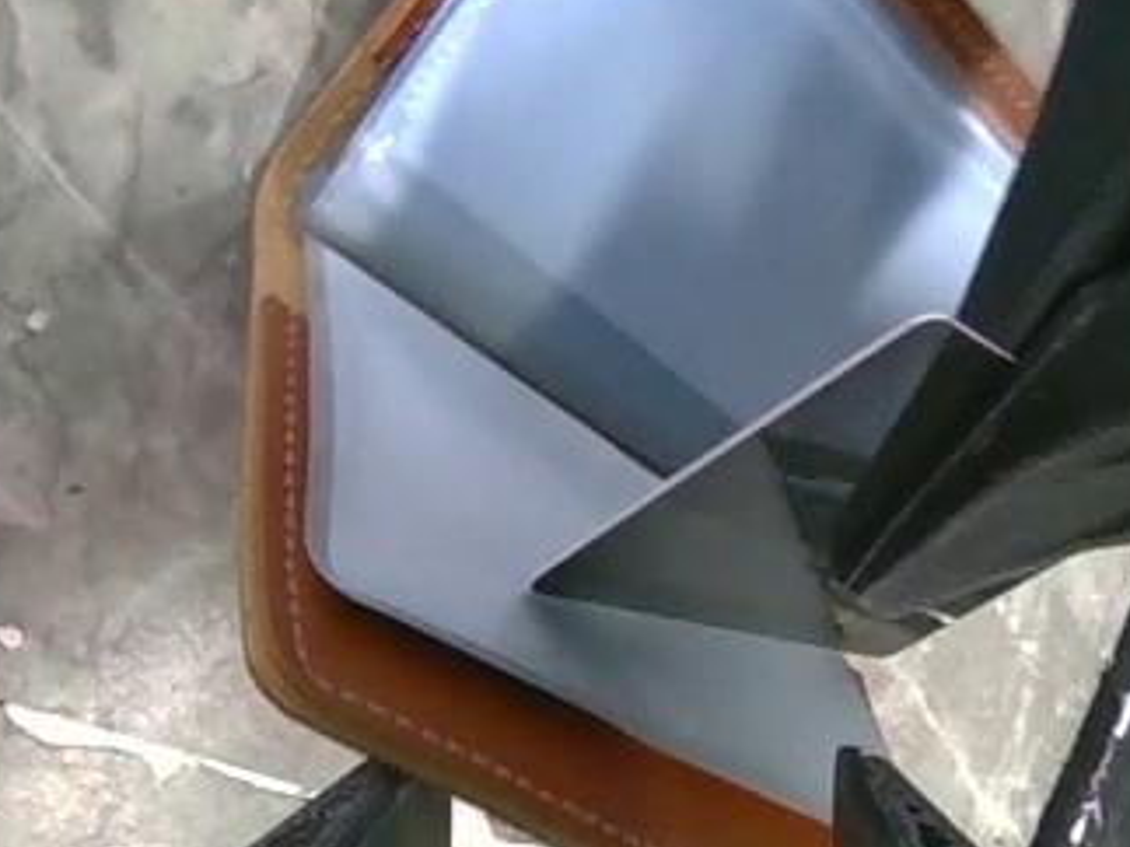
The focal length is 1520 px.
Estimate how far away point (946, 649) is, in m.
0.269
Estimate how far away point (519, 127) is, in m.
0.182
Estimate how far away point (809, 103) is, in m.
0.196
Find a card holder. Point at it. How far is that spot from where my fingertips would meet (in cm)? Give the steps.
Where the fingertips would meet: pixel (637, 782), depth ≈ 14.9 cm
Card holder: pixel (634, 183), depth ≈ 19.1 cm
Forward = object depth - fingertip depth = 19.1 - 14.9 = 4.2 cm
Right of the fingertips ≈ -0.2 cm
Down from the fingertips ≈ -7.0 cm
Straight-line distance = √(forward² + right² + down²) = √(4.2² + (-0.2)² + (-7.0)²) = 8.2 cm
